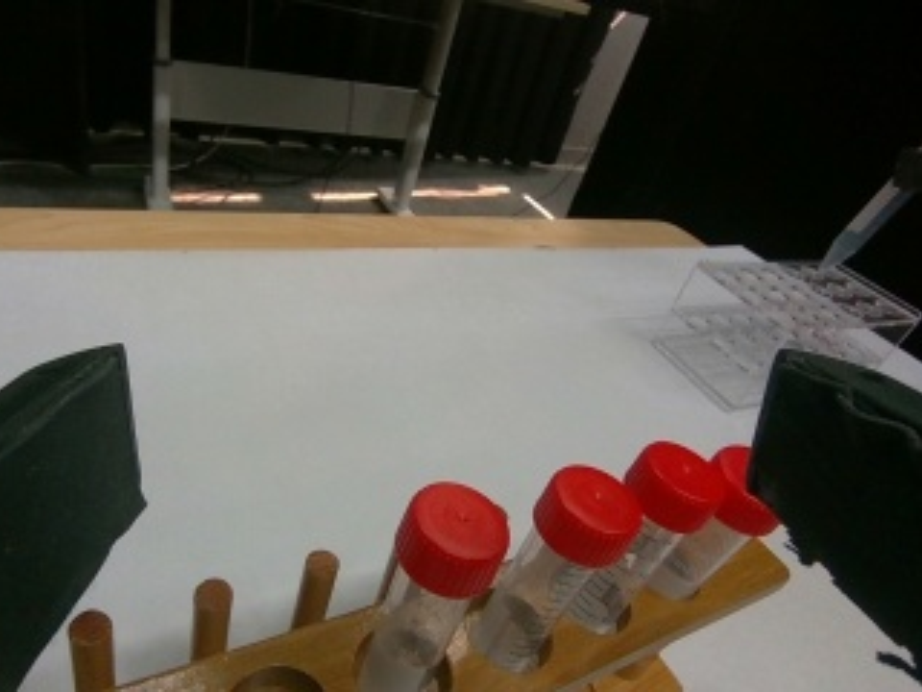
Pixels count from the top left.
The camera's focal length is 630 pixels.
- Width of the red cap at x=453, y=534 please.
a: 1.6 inches b: 0.8 inches
- b
- Which one is less deep in the scene, the red cap at x=453, y=534 or the wooden tube rack?
a: the red cap b: the wooden tube rack
- a
